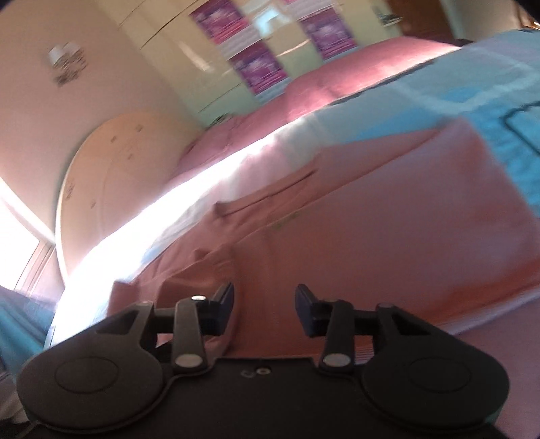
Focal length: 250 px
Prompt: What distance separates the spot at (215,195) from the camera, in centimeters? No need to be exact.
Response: 43

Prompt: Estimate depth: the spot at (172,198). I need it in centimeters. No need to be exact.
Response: 55

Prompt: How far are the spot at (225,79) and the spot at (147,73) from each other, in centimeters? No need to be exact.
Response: 74

